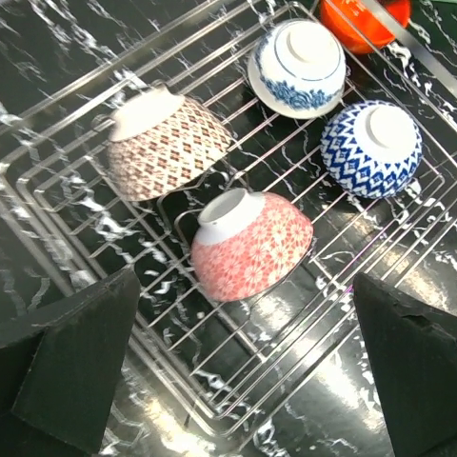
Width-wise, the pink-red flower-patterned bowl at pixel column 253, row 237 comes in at 10.1cm.
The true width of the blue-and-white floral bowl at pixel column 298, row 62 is 11.1cm.
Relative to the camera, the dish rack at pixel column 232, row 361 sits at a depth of 38.3cm.
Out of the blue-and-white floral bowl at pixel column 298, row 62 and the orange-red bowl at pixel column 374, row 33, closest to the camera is the blue-and-white floral bowl.
